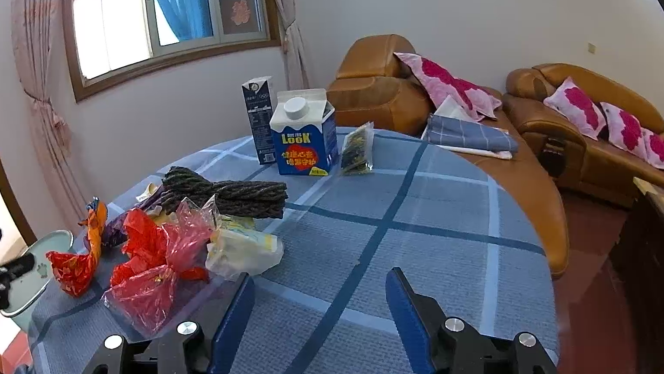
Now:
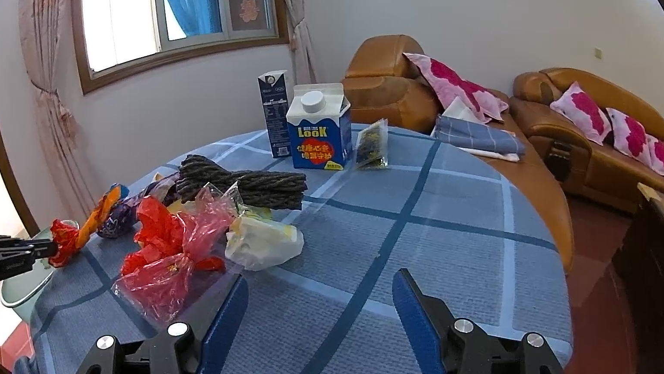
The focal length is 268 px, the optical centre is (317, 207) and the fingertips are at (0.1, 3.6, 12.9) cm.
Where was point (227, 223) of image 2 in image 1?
[206, 235]
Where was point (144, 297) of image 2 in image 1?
[132, 308]
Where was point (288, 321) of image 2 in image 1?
[267, 330]
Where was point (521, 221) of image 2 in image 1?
[507, 224]
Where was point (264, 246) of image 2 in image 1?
[242, 258]
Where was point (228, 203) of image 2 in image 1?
[206, 216]
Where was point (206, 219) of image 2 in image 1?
[186, 231]
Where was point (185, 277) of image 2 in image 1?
[169, 288]
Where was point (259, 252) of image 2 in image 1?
[237, 263]
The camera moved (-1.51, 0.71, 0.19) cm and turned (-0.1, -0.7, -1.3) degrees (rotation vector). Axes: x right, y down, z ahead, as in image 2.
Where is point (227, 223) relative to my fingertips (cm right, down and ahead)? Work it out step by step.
In image 1: (206, 235)
Lens distortion: too large to triangulate
Depth ≈ 17.5 cm
Right of the camera ≈ -6.1 cm
Down from the camera ≈ 1.1 cm
Offset = (right, down, depth) - fingertips = (-6.1, 1.1, 17.5) - (0.1, 3.6, 12.9) = (-6.2, -2.5, 4.6) cm
Between the fingers? no
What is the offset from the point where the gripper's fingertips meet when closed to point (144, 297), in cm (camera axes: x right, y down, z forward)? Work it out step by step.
In image 1: (132, 308)
Lens distortion: too large to triangulate
Depth ≈ 15.7 cm
Right of the camera ≈ -12.5 cm
Down from the camera ≈ 6.5 cm
Offset = (right, down, depth) - fingertips = (-12.5, 6.5, 15.7) - (0.1, 3.6, 12.9) = (-12.6, 2.9, 2.8) cm
Between the fingers? no
